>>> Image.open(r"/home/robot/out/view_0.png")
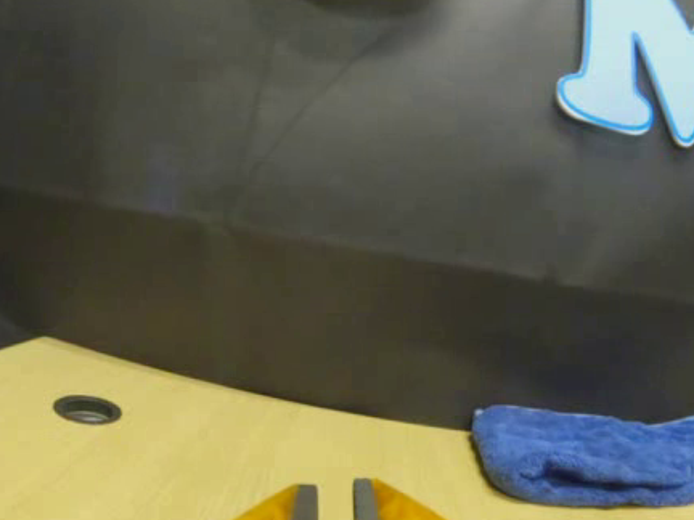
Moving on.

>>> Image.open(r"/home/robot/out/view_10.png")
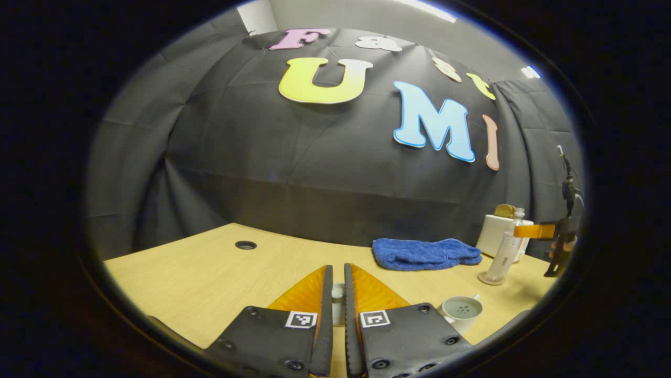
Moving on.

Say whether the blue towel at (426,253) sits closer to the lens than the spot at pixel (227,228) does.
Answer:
yes
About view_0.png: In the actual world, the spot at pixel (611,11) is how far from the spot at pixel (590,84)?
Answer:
roughly 12.4cm
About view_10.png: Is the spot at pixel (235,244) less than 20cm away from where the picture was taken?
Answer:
no
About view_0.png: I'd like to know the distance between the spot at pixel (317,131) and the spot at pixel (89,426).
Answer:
roughly 36.7cm
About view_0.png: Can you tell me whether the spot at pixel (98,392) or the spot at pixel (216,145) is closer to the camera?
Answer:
the spot at pixel (98,392)
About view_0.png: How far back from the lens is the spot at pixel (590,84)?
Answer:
roughly 48.5cm
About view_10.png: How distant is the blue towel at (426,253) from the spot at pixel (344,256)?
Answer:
roughly 23.1cm
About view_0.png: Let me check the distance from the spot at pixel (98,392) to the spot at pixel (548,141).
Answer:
roughly 52.0cm
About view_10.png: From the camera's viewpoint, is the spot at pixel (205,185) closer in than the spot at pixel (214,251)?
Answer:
no
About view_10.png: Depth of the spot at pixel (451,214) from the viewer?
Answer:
roughly 51.6cm
